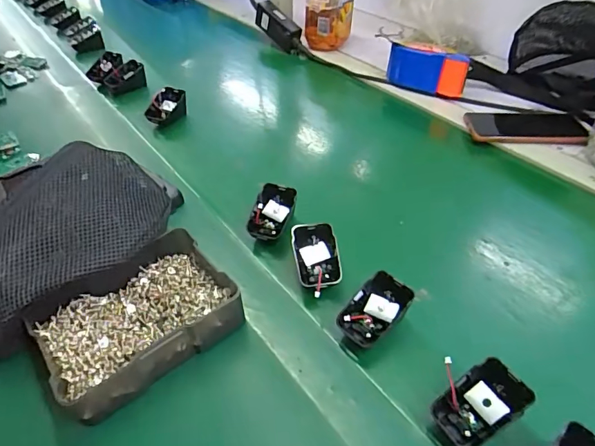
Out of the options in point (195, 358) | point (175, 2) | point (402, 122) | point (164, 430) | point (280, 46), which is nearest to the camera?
point (164, 430)

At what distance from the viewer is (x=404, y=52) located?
0.754m

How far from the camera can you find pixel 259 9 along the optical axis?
3.000 ft

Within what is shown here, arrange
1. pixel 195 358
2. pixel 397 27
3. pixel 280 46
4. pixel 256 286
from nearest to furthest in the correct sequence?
pixel 195 358 → pixel 256 286 → pixel 280 46 → pixel 397 27

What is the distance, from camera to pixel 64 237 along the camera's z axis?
0.405 m

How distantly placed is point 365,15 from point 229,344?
36.12 inches

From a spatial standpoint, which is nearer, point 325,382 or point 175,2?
point 325,382

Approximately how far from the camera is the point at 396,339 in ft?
1.363

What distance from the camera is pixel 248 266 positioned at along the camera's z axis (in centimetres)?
47.8

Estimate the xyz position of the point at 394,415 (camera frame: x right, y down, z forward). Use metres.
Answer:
(0.077, 0.154, 0.354)

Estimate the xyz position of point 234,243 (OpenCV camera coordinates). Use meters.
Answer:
(-0.071, 0.023, 0.501)

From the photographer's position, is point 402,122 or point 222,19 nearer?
point 402,122

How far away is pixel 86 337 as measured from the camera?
1.274 feet

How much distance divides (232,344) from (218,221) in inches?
6.46

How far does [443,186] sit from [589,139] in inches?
7.97

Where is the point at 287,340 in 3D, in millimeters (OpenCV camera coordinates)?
(-9, 109, 410)

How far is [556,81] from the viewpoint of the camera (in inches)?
28.71

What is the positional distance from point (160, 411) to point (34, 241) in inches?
7.32

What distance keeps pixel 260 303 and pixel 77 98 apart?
59.3 cm

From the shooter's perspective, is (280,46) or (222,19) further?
(222,19)

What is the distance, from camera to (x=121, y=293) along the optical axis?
1.421 ft

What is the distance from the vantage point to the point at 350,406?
1.186 feet

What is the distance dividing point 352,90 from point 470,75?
7.89 inches
